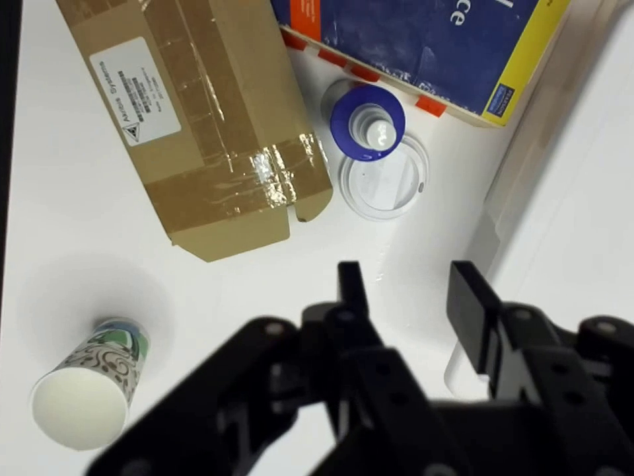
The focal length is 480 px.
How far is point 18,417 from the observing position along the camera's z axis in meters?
0.546

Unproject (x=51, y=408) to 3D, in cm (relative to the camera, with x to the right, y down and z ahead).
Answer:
(-22.5, 14.5, 41.2)

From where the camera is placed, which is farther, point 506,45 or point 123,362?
point 123,362

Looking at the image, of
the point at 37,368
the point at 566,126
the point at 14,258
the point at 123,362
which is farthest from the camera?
the point at 37,368

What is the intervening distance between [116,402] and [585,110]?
43.8 cm

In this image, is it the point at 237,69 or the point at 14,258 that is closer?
the point at 237,69

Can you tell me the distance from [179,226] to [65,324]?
19.2cm

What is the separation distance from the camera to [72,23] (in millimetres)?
374

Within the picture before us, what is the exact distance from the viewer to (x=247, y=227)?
43.4 cm

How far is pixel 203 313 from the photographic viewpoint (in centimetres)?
51.1

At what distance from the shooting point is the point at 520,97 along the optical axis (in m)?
0.456

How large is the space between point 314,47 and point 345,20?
0.113 feet

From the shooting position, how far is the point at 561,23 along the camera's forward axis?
0.435 metres

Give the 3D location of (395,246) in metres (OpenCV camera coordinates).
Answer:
(0.080, 0.008, 0.493)

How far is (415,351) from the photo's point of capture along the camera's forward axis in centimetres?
53.5

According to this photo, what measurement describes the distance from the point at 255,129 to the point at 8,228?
0.899ft

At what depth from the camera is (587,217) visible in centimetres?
37.6

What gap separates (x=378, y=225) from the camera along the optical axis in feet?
1.591

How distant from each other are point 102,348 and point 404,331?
30.2 cm

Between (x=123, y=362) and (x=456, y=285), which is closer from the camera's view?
(x=456, y=285)

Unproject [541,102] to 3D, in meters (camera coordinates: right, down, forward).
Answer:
(0.209, -0.125, 0.451)

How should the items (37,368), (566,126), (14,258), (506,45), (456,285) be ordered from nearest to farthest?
(456,285) → (566,126) → (506,45) → (14,258) → (37,368)

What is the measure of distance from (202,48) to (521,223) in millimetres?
284
